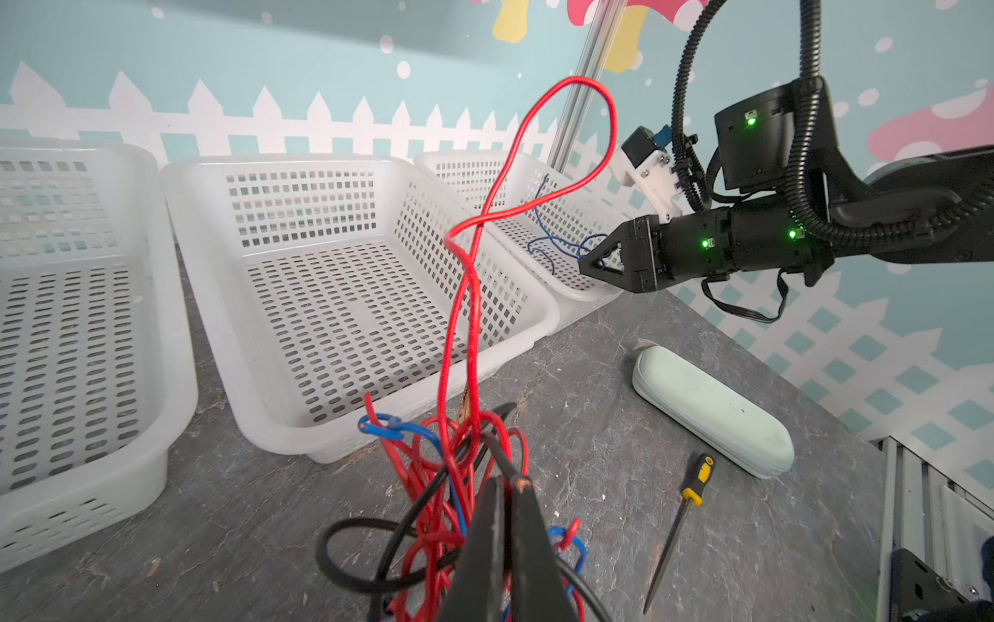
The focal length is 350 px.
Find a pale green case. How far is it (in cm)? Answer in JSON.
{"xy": [705, 407], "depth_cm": 39.5}
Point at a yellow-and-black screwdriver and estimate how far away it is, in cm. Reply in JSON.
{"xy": [702, 471], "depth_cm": 36.4}
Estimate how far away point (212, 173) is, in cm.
36.6
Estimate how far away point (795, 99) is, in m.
0.23
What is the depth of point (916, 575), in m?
0.34
